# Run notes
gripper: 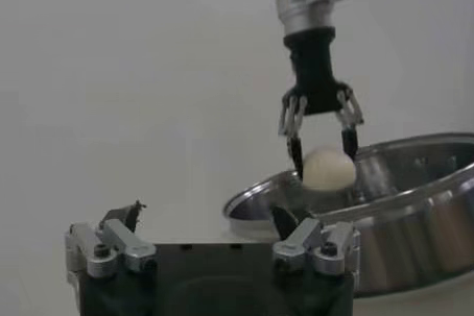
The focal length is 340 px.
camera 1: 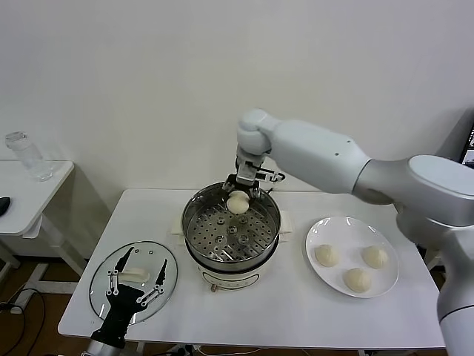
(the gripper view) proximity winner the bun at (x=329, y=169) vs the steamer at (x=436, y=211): steamer
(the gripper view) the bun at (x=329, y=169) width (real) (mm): 62
